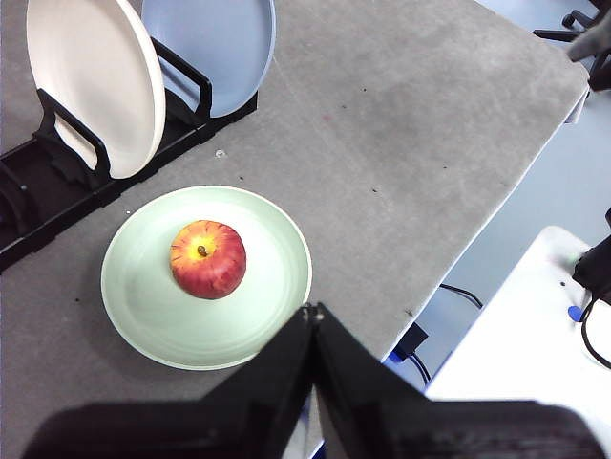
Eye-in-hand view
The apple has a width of 7 cm.
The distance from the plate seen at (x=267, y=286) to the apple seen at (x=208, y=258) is 8 cm.
